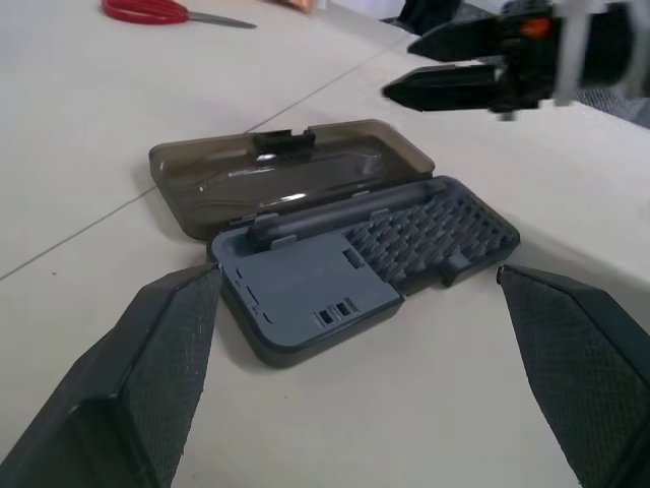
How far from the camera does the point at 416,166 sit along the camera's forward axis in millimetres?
319

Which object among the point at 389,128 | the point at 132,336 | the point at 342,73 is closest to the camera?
the point at 132,336

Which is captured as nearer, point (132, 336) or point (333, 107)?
point (132, 336)

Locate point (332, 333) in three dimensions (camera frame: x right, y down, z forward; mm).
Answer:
(3, 42, 187)

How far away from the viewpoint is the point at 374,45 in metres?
0.57

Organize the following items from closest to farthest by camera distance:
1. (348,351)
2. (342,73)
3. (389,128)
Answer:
(348,351), (389,128), (342,73)

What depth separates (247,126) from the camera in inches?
12.71

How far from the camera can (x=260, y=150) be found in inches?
11.16

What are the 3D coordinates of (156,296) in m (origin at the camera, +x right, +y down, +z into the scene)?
(-0.031, 0.010, 0.074)

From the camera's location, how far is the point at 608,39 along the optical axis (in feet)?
0.69

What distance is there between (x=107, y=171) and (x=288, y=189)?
0.371ft

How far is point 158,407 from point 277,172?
220mm

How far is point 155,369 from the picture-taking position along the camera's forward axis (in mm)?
64

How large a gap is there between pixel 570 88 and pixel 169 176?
237 mm

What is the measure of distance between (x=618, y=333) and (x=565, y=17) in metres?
0.22

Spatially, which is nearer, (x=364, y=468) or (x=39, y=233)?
(x=364, y=468)

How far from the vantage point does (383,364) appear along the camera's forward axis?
19.3 centimetres

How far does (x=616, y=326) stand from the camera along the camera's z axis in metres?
0.07

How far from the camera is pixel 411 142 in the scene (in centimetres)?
37.2

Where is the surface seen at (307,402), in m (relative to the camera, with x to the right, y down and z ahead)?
(-0.008, 0.067, 0.171)

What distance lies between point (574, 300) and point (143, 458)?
7.8 centimetres

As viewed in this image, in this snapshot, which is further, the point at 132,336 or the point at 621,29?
the point at 621,29

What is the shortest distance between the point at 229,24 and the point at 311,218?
1.186 feet
